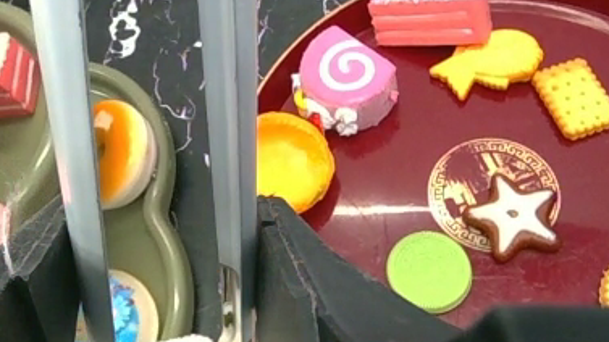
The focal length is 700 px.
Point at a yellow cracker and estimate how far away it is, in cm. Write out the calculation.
Position in the image: (582, 108)
Opposite edges: (555, 65), (596, 133)
Size in the image = sqrt((596 - 555)^2 + (133 - 65)^2) = 79 px
True size ≈ 4.7 cm
Distance from the camera = focal length * true size / size in the image = 700 * 4.7 / 79 = 41.6 cm
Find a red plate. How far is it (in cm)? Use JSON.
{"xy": [415, 162], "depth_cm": 41.9}
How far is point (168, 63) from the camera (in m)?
0.512
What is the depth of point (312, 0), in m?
0.504
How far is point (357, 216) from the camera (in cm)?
41.2
